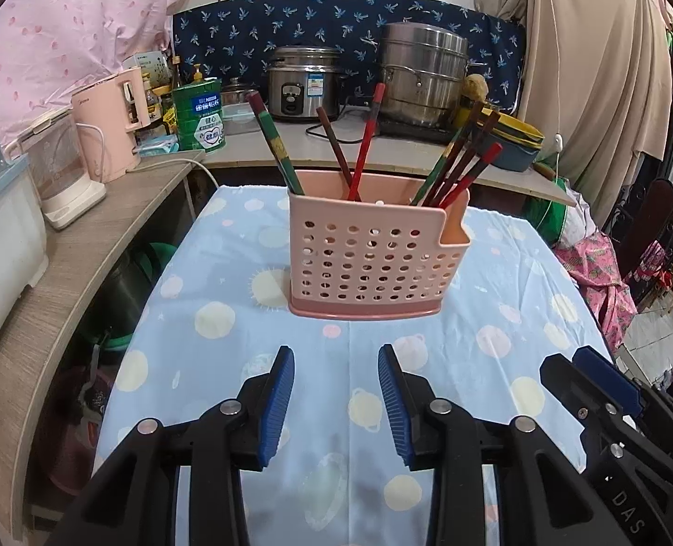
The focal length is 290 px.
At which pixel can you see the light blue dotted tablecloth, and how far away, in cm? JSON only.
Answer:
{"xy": [497, 328], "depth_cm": 31.7}

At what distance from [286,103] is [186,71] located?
0.58m

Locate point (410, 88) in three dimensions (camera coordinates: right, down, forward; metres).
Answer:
(0.205, -0.514, 0.662)

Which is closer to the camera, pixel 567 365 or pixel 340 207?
pixel 567 365

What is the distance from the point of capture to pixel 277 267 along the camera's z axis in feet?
1.20

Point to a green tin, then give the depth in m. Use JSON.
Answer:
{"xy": [198, 113], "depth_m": 0.548}

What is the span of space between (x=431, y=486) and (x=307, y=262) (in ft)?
0.79

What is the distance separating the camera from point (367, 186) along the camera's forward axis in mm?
282

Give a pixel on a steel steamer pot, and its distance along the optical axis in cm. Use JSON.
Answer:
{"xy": [421, 76], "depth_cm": 62.7}

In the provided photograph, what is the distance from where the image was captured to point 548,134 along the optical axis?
854mm

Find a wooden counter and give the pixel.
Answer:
(68, 273)

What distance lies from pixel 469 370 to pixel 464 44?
33.27 inches

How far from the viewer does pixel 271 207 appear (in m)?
0.47

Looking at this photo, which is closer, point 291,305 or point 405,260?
point 405,260

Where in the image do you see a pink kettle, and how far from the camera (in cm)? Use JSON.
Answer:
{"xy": [109, 123], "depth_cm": 40.9}

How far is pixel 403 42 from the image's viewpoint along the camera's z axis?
0.58 meters

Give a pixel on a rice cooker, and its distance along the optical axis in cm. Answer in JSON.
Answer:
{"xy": [303, 90], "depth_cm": 73.0}

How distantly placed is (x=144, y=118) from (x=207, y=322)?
0.51 metres

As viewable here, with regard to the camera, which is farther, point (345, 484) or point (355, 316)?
point (355, 316)

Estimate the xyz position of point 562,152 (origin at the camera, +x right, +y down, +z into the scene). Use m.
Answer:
(1.040, -0.562, 0.934)

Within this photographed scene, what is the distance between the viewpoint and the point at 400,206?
0.23 metres

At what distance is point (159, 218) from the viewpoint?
65.5 cm

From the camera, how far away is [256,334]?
11.53 inches
